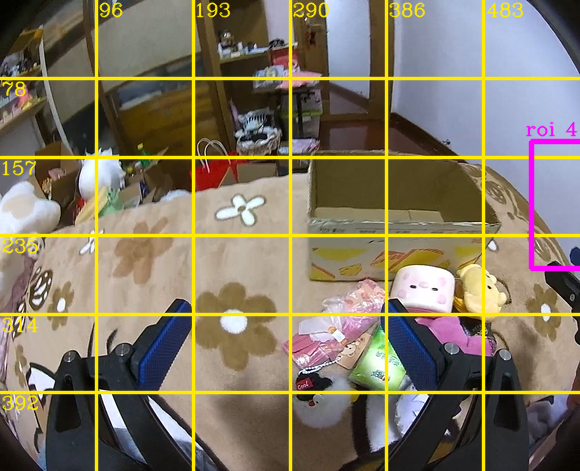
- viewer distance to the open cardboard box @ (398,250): 22.7 cm
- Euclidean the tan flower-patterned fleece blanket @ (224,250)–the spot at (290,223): 11.5 cm
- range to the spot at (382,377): 17.1 cm
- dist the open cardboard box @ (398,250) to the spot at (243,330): 20.3 cm
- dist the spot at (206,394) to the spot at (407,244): 28.0 cm
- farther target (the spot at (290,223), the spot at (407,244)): the spot at (290,223)
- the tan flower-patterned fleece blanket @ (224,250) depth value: 34.0 cm
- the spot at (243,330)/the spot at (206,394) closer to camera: the spot at (206,394)
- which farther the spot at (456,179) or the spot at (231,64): the spot at (231,64)
